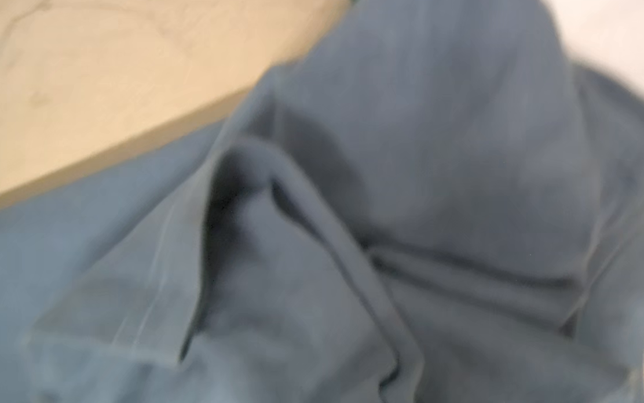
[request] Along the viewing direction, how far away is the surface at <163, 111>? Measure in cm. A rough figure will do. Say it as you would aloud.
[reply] twenty centimetres
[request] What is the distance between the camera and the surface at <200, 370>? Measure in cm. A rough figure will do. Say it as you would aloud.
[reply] fourteen centimetres
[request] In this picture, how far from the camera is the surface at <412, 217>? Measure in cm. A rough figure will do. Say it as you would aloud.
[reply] twelve centimetres
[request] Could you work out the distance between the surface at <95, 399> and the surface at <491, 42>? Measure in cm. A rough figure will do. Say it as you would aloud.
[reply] eighteen centimetres
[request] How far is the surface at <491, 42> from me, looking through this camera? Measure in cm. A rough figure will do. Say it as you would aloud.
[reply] eleven centimetres
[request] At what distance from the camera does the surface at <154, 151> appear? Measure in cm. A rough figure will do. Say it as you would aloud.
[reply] eighteen centimetres
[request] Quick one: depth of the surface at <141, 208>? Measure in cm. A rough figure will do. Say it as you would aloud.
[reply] eighteen centimetres
